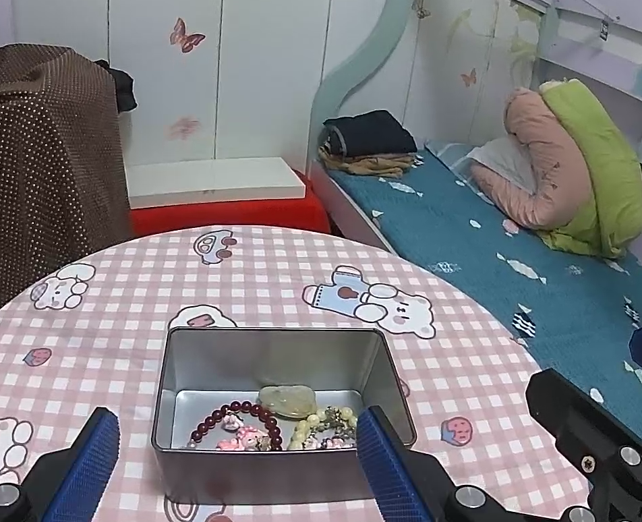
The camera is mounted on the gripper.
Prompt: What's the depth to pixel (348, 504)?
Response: about 0.8 feet

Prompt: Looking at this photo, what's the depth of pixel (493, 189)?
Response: about 4.9 feet

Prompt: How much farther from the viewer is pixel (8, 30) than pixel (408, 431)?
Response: about 2.4 feet

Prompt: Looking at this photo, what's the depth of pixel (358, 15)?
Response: about 4.7 feet

